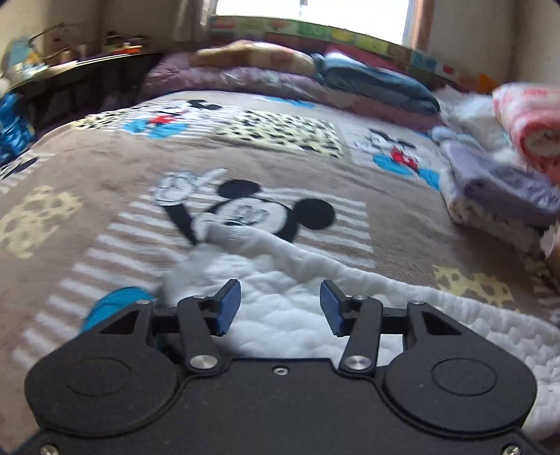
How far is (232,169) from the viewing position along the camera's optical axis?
1.275 feet

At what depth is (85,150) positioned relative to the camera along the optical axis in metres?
0.401

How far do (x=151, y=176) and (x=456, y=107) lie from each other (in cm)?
134.9

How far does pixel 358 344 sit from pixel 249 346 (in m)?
0.102

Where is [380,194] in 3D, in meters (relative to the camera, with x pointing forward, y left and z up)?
(0.383, -0.154, 0.048)

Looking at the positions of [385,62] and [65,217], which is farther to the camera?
[385,62]

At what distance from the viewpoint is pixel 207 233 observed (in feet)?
0.720

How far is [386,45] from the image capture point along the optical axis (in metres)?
1.113

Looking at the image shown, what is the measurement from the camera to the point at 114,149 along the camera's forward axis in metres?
0.413

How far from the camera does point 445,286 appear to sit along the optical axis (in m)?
0.243

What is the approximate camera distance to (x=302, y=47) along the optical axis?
3.891 feet

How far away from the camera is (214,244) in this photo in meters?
0.213

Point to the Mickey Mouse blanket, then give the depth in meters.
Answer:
(105, 167), 0.353 meters

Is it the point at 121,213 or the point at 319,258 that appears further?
the point at 121,213

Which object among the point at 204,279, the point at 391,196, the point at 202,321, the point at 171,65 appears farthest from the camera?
the point at 171,65

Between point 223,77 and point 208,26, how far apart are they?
0.571 m

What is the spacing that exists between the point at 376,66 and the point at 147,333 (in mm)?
1400

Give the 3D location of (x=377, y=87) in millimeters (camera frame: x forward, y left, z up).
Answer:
(919, -396, 568)
